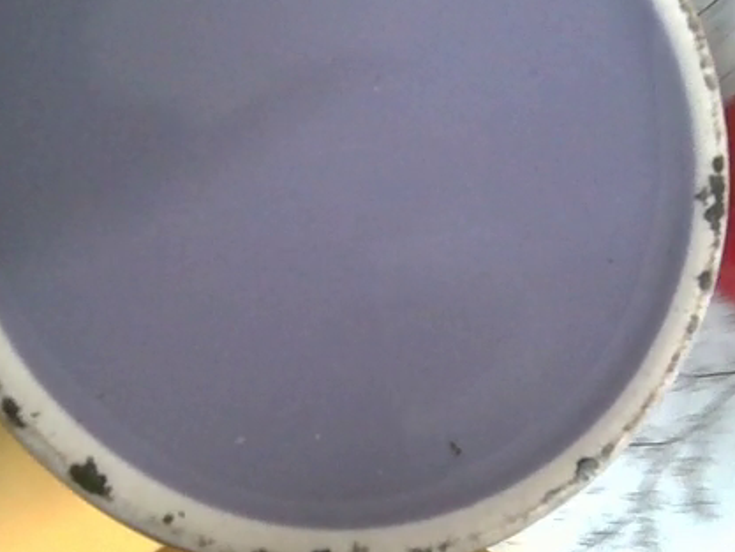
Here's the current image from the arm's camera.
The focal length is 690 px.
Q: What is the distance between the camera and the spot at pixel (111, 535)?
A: 17.9 centimeters.
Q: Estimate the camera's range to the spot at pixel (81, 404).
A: 5.9 centimeters.
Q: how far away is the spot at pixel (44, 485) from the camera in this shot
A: 17.8 centimeters.
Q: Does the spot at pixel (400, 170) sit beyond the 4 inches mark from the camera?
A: No.
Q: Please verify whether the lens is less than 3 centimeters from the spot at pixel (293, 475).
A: No.
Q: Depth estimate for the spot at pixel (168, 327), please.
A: 6.2 centimeters.
